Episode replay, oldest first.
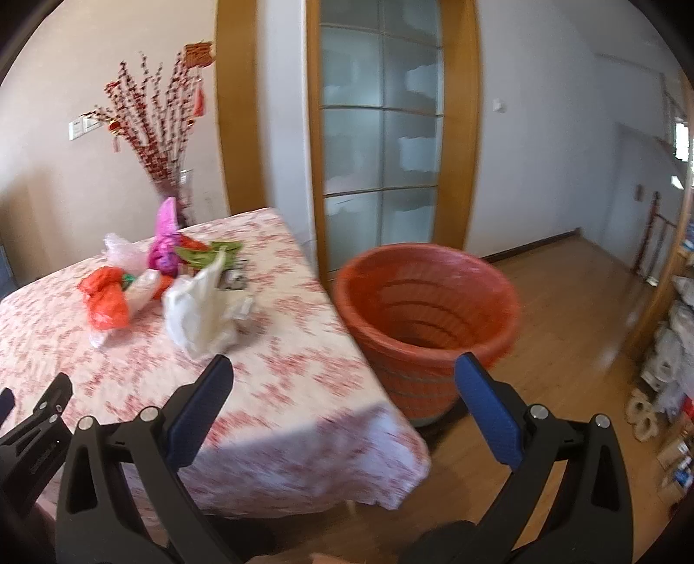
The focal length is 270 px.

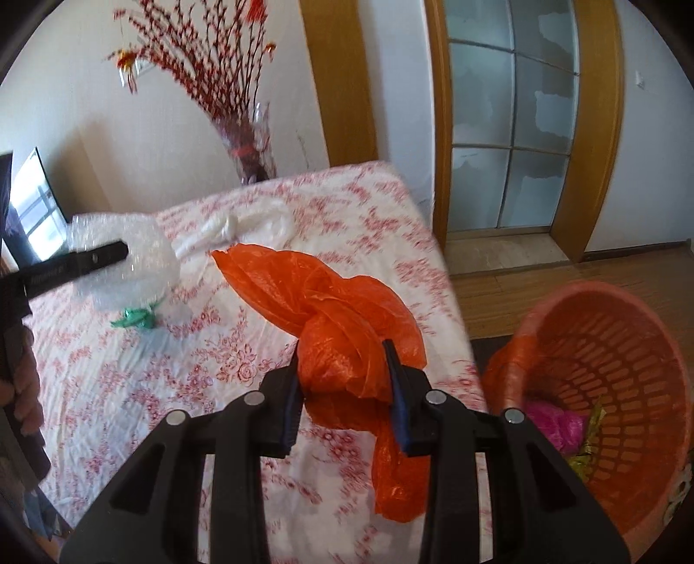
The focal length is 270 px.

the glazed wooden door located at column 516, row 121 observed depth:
92.0 cm.
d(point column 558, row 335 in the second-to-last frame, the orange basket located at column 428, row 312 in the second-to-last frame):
140.0 cm.
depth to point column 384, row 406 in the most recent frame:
9.3 cm.
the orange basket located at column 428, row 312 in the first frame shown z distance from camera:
55.5 cm.
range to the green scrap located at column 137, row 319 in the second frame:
21.1 cm.
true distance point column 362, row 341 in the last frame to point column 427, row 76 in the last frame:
88.0 cm.
